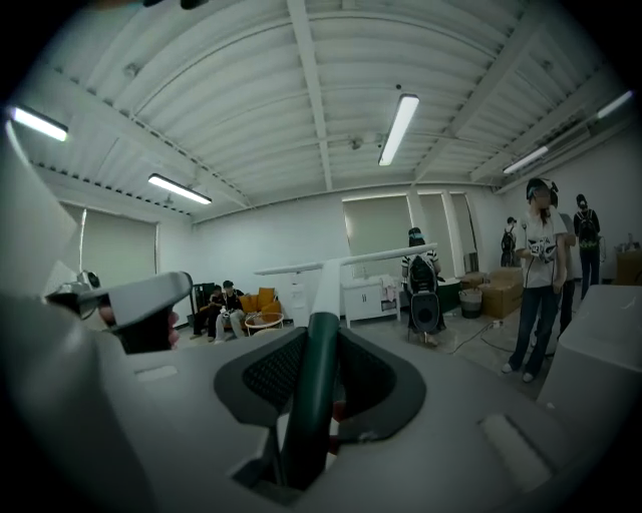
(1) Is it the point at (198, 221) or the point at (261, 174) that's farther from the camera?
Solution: point at (198, 221)
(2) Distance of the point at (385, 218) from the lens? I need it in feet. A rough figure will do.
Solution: 10
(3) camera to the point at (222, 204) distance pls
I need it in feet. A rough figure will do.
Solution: 10
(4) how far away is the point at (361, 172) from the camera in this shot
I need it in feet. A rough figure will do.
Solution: 9
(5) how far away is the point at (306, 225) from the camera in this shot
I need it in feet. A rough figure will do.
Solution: 10
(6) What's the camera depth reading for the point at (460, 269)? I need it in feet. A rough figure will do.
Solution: 9
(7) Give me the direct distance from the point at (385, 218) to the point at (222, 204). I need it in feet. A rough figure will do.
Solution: 12
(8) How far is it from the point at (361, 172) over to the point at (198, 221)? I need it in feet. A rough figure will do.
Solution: 13
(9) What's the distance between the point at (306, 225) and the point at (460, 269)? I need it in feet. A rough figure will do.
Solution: 12
